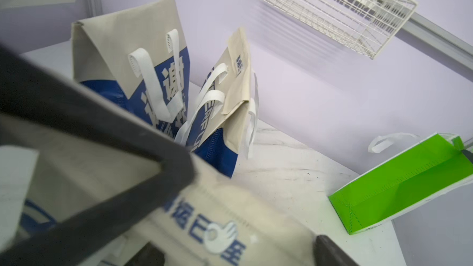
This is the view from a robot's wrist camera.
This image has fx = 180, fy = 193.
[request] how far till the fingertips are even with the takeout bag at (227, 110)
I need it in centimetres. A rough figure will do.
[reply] 11
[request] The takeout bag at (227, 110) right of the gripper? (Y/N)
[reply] N.
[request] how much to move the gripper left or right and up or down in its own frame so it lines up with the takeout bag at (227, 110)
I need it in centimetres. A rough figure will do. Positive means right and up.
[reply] (-1, 4)
